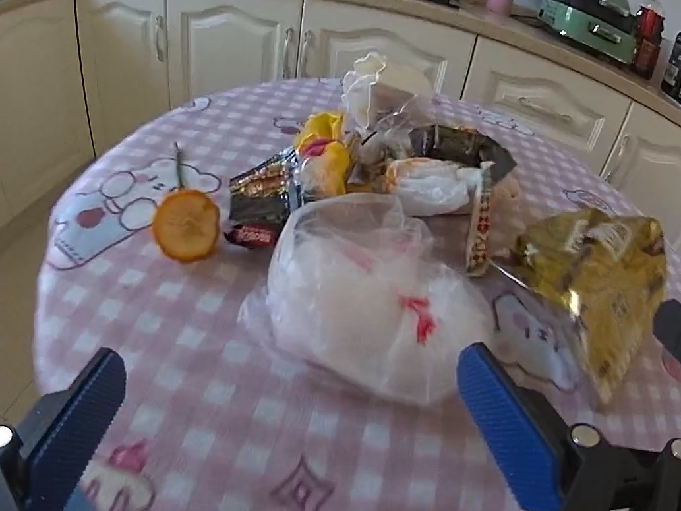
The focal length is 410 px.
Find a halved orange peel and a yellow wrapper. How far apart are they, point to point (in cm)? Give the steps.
Halved orange peel: pixel (186, 227), depth ≈ 22.7 cm
Yellow wrapper: pixel (325, 157), depth ≈ 24.2 cm
Gap across the image ≈ 9.1 cm
Depth gap = 24.2 - 22.7 = 1.5 cm
Straight-line distance = √(gap across the image² + depth gap²) = √(9.1² + 1.5²) = 9.2 cm
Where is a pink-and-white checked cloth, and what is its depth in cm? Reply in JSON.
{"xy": [219, 453], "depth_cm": 15.0}
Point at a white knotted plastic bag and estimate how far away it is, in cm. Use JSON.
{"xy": [430, 189], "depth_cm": 24.1}
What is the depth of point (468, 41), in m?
0.759
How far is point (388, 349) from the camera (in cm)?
15.8
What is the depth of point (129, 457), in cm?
14.3
